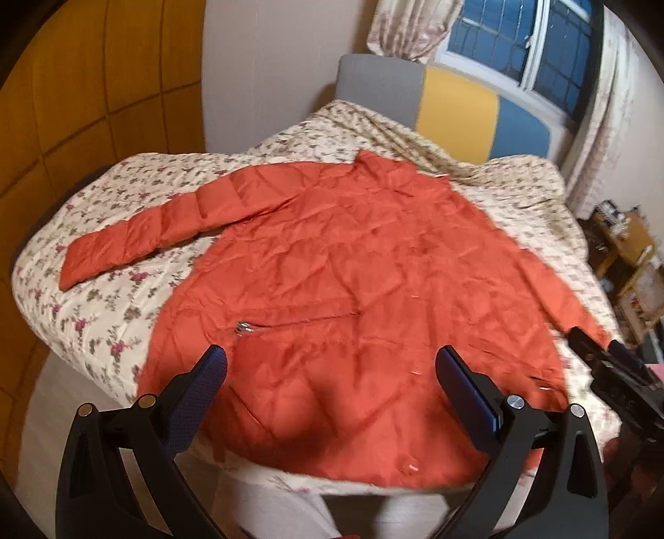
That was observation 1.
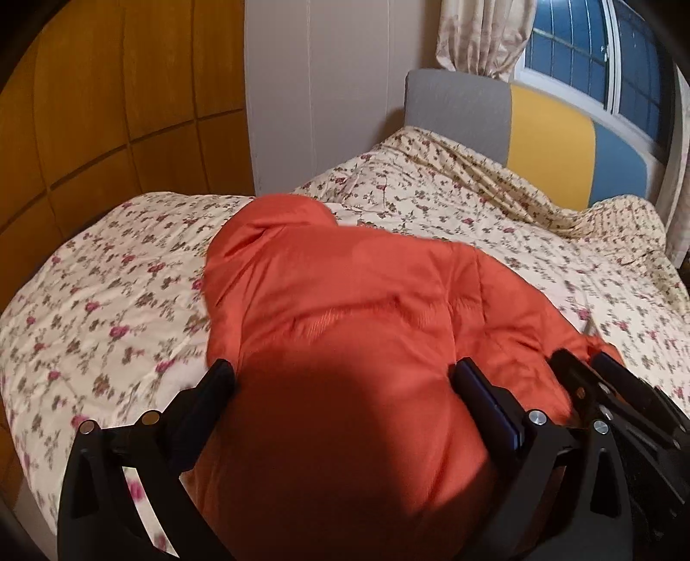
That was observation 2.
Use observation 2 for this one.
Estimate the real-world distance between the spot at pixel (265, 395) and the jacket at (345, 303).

53 mm

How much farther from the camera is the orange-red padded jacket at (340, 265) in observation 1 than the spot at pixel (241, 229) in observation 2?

161 mm

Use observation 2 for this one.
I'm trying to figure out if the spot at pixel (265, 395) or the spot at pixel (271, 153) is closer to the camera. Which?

the spot at pixel (265, 395)

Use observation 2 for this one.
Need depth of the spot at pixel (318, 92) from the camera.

1069 mm

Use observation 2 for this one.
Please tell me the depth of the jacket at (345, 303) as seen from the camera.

120 mm

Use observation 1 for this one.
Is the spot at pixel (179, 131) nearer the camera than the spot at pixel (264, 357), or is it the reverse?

the spot at pixel (264, 357)

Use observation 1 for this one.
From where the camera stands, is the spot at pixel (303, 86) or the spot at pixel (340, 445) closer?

the spot at pixel (340, 445)

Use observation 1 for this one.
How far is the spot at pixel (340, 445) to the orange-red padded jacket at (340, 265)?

203 mm

